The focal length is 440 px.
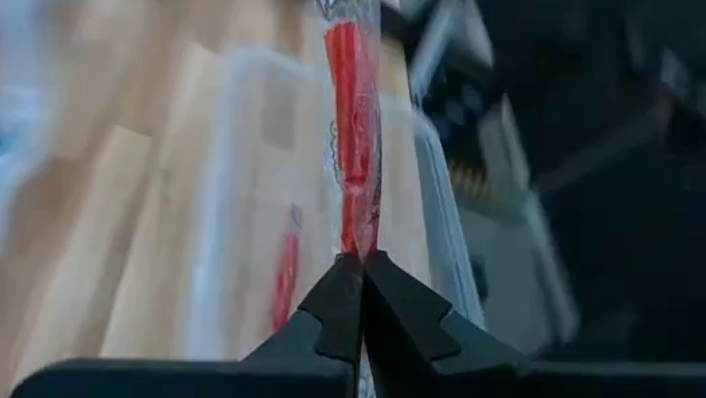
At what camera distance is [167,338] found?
12.42 inches

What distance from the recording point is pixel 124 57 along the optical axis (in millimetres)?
411

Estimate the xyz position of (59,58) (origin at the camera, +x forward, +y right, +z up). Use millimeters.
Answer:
(372, -263, 126)

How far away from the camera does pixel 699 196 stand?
2.638ft

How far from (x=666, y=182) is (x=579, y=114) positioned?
208 millimetres

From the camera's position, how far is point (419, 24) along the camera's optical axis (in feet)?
2.276

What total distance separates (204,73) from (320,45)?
196 mm

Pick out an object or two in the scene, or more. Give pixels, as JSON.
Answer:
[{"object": "red stick", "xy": [350, 128]}]

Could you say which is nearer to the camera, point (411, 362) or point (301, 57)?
point (411, 362)

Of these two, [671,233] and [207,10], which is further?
[671,233]

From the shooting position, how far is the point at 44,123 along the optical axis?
1.105ft

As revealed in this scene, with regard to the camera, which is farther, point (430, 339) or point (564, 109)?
point (564, 109)

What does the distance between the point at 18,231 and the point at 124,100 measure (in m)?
0.153

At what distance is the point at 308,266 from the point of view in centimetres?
41.6

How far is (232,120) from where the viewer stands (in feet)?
1.473

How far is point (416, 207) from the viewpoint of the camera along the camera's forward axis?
546 mm

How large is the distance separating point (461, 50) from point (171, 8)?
50.6cm

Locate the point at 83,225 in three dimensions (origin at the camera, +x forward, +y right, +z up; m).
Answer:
(0.318, -0.206, -0.020)
